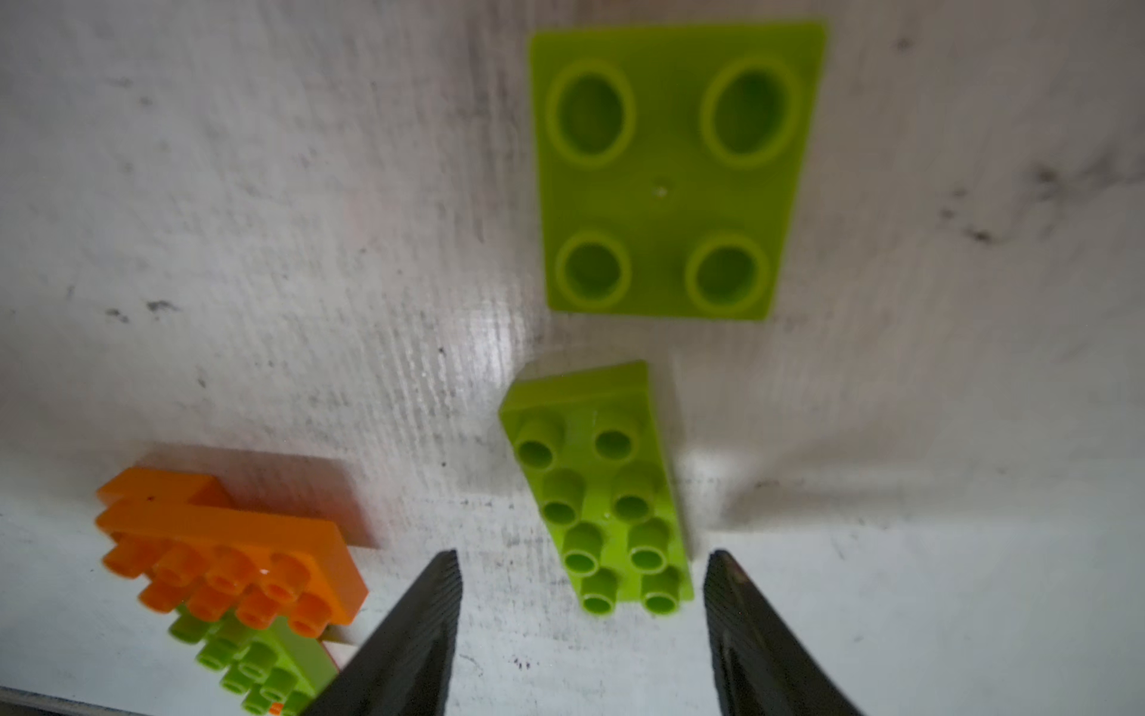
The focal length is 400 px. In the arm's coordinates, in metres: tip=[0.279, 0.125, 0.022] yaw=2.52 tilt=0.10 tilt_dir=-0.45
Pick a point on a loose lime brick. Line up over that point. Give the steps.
Loose lime brick: at (605, 489)
Going straight down, the gripper lands at: (579, 573)
Offset right in the image ≈ 0.005 m
Offset up in the image ≈ 0.023 m
Image right, in the arm's axes = (cos(yaw), sin(yaw)) = (cos(2.52), sin(2.52)) = (-0.813, 0.582)
Image up, in the arm's axes = (-sin(yaw), cos(yaw)) = (-0.582, -0.813)
Move = offset right · image right + offset up · image up = 0.005 · (-0.813, 0.582) + 0.023 · (-0.582, -0.813) = (-0.017, -0.016) m
New position = tip + move = (0.279, 0.125) + (-0.017, -0.016) = (0.262, 0.109) m
Length of the move = √((-0.017)² + (-0.016)²) = 0.023 m
Already lined up (within 0.02 m)? 0.023 ≥ 0.02, so no
